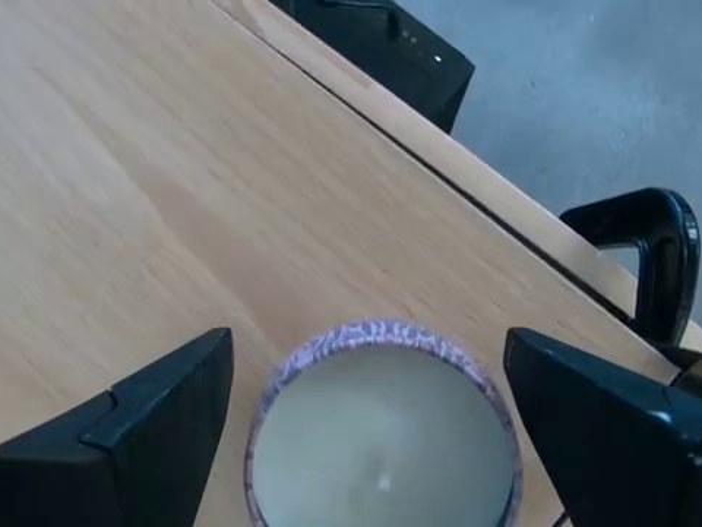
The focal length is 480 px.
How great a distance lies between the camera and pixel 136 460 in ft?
0.205

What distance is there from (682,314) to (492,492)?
186 millimetres

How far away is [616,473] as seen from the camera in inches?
2.89

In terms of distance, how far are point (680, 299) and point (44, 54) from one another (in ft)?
0.915

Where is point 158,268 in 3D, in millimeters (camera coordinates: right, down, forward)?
(-56, 1, 136)

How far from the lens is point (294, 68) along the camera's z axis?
0.137 meters

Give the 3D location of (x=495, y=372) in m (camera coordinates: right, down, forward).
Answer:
(0.040, 0.030, 0.134)

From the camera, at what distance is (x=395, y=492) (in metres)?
0.104

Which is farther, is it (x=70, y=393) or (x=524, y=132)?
(x=524, y=132)

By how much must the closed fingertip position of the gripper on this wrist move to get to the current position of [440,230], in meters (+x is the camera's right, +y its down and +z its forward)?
(0.019, -0.028, 0.025)

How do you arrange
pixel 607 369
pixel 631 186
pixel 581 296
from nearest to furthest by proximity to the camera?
pixel 607 369
pixel 581 296
pixel 631 186

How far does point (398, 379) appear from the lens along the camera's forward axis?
9.9 centimetres

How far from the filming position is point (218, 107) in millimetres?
137

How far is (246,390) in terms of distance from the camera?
13.5 centimetres

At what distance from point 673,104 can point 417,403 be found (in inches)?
52.81

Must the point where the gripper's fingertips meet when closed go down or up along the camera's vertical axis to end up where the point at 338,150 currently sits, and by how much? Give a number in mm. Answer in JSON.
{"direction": "up", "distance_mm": 51}

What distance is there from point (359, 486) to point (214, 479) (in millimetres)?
53

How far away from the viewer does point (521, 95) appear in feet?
3.769

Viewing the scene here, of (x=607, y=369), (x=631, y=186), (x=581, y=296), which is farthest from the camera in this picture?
(x=631, y=186)

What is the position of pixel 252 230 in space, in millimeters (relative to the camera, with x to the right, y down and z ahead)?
(-29, -10, 136)

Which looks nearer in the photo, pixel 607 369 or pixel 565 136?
pixel 607 369

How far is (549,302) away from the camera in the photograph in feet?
0.440

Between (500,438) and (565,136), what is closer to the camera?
(500,438)

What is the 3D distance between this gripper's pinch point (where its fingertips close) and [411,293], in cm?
2.9

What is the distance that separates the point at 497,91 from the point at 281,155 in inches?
45.14

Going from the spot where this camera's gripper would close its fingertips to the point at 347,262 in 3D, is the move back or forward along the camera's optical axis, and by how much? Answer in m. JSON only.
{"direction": "forward", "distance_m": 0.026}

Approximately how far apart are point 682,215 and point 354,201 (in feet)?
0.625
